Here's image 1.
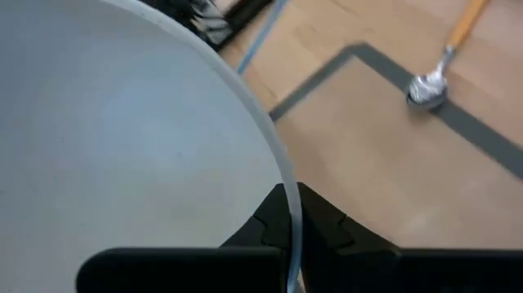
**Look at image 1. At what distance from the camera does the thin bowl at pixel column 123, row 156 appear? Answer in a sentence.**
The thin bowl at pixel column 123, row 156 sits 12.6 cm from the camera.

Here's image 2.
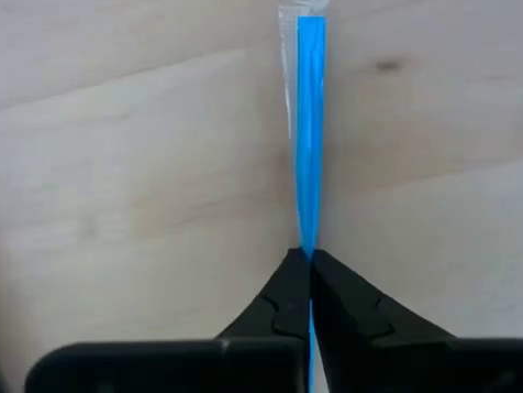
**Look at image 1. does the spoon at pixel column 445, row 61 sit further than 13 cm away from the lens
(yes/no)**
yes

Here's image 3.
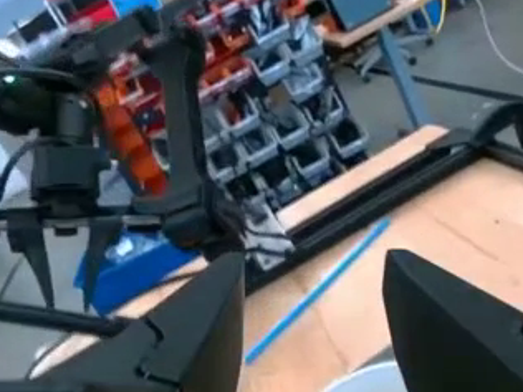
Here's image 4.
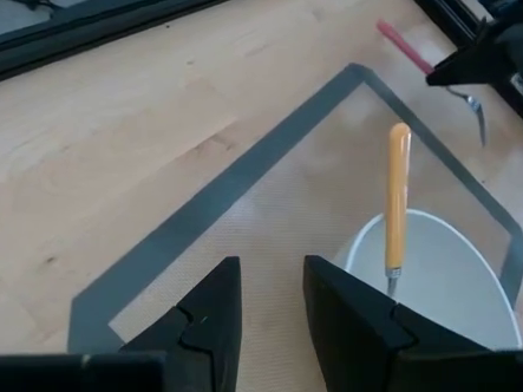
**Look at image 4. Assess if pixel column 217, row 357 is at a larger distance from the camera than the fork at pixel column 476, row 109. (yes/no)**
no

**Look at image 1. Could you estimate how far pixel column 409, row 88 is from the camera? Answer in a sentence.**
By my estimate, pixel column 409, row 88 is 33.3 cm from the camera.

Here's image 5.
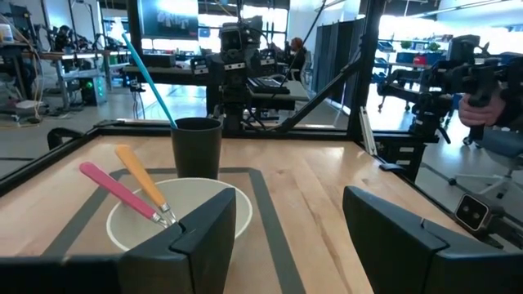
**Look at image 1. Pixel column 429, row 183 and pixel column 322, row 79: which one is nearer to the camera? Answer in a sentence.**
Comparing pixel column 429, row 183 with pixel column 322, row 79, the nearer to the camera is pixel column 429, row 183.

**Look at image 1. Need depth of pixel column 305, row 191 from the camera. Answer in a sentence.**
Along the camera's viewing axis, pixel column 305, row 191 is 9.5 cm out.

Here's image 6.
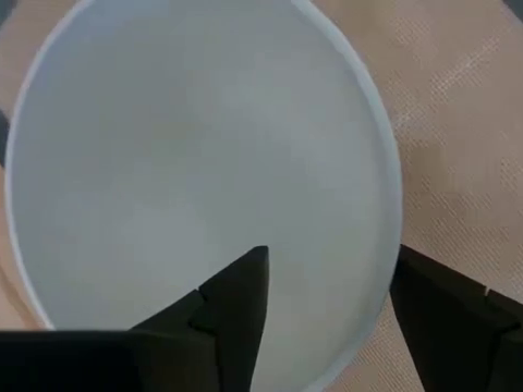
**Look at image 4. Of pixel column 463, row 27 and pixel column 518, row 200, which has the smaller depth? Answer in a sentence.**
Comparing pixel column 463, row 27 and pixel column 518, row 200, the smaller distance from the camera belongs to pixel column 518, row 200.

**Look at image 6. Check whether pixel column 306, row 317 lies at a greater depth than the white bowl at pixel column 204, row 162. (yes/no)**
no

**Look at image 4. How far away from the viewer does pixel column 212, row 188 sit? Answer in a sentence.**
By my estimate, pixel column 212, row 188 is 29.6 cm from the camera.

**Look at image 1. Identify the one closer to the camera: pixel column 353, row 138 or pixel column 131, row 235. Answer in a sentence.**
Of pixel column 353, row 138 and pixel column 131, row 235, the shallower in depth is pixel column 131, row 235.

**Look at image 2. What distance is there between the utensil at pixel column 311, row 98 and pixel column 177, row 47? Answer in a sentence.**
The real-world distance between the utensil at pixel column 311, row 98 and pixel column 177, row 47 is approximately 3.5 cm.

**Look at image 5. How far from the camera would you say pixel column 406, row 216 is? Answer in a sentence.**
In camera coordinates, pixel column 406, row 216 has a depth of 7.6 cm.

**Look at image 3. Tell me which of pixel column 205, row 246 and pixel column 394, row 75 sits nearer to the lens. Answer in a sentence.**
Comparing pixel column 205, row 246 with pixel column 394, row 75, the nearer to the camera is pixel column 205, row 246.

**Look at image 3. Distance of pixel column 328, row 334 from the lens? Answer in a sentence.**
The z-distance from the camera to pixel column 328, row 334 is 56.3 cm.

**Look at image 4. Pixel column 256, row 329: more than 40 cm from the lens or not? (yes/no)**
no

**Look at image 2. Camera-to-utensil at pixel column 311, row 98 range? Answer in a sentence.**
The picture puts the utensil at pixel column 311, row 98 at a depth of 8.7 cm.

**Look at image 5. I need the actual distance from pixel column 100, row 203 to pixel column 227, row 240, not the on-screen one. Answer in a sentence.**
The actual distance between pixel column 100, row 203 and pixel column 227, row 240 is close to 41.3 cm.

